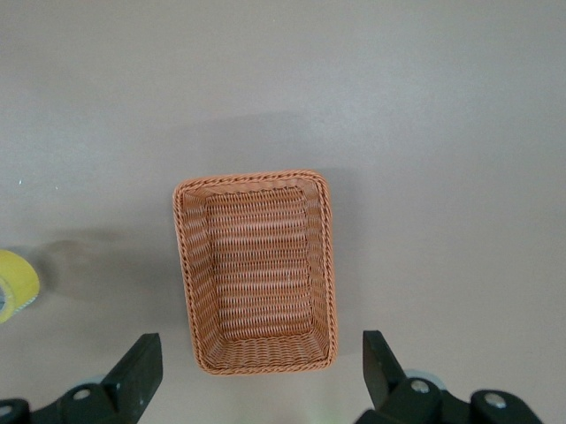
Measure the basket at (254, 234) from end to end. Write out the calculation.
True size ≈ 34.1 cm
Edge pixels: (249, 174), (264, 372)
Size in the image = √((264 − 249)² + (372 − 174)²) = 199 px
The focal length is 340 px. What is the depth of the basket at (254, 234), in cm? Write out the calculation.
Distance from the camera = focal length × true size / size in the image = 340 × 34.1 / 199 = 58.3 cm
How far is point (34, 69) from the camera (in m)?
0.565
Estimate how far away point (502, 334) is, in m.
0.618
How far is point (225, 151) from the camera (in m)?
0.578
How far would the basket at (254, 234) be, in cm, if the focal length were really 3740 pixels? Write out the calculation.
Distance from the camera = focal length × true size / size in the image = 3740 × 34.1 / 199 = 640.9 cm
